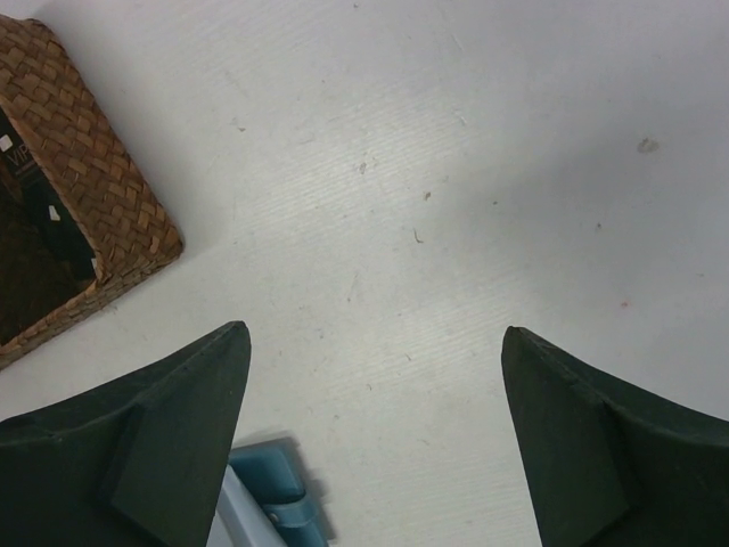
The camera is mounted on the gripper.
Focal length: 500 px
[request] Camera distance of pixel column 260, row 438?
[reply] Its depth is about 40.1 cm.
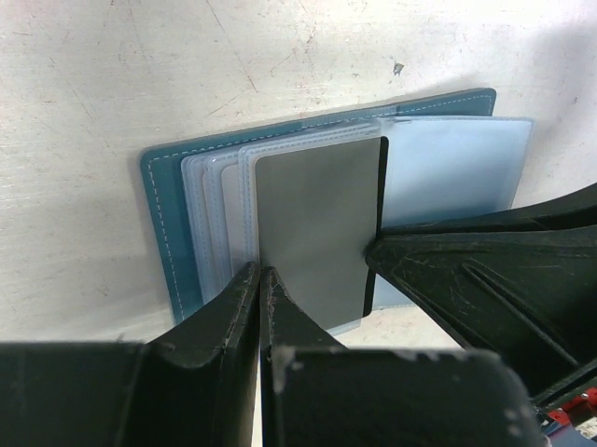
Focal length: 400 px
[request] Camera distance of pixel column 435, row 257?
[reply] Its depth is about 15.4 cm.
